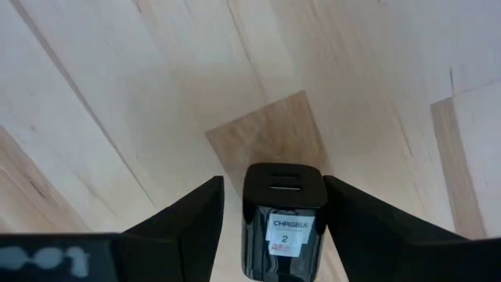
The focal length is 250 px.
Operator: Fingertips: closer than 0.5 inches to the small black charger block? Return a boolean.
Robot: False
